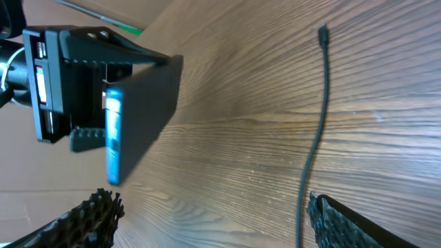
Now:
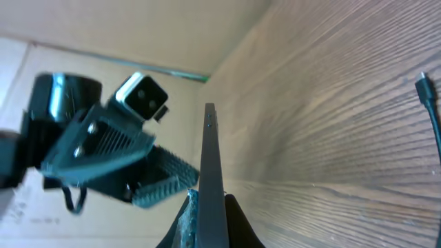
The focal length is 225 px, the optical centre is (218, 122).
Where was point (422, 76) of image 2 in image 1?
[322, 25]
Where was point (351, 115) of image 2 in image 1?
[273, 57]
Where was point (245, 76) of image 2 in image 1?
[185, 25]
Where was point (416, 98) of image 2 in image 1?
[317, 42]
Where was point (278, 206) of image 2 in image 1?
[206, 141]
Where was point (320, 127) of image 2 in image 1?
[248, 69]
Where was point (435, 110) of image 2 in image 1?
[326, 51]
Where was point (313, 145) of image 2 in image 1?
[240, 85]
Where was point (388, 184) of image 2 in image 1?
[291, 108]
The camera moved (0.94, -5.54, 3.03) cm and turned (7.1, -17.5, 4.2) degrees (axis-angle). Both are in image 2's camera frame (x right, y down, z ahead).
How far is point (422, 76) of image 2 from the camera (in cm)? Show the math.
Same point in image 1: (322, 25)
Lens distortion: small
With the camera's turn undone = (322, 25) rotated by (-7.1, 17.5, -4.2) degrees = (405, 29)
Parallax in y = 29 - 76 = -47 px
Pixels from centre = 29 - 122 = -93 px
Depth = (focal length * move down - pixels from centre * move ahead) / parallax = (225 * (-5.54) - (-93) * 3.03) / (-47) = (-1246.5 - (-281.79)) / (-47) = -964.71 / (-47) = 20.5 cm
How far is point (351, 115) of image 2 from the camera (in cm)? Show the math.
Same point in image 1: (273, 57)
Lens distortion: small
With the camera's turn undone = (273, 57) rotated by (-7.1, 17.5, -4.2) degrees = (347, 73)
Parallax in y = 73 - 115 = -42 px
Pixels from centre = 73 - 122 = -49 px
Depth = (focal length * move down - pixels from centre * move ahead) / parallax = (225 * (-5.54) - (-49) * 3.03) / (-42) = (-1246.5 - (-148.47)) / (-42) = -1098.03 / (-42) = 26.1 cm
